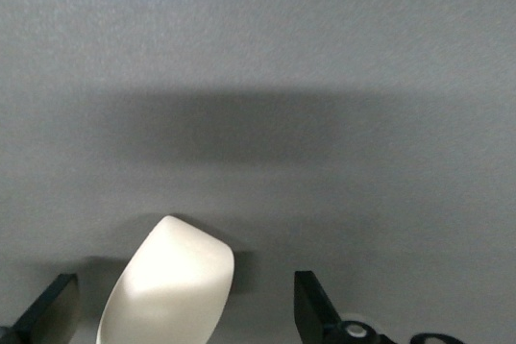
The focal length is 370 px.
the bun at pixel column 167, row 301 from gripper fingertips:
2.8 cm.
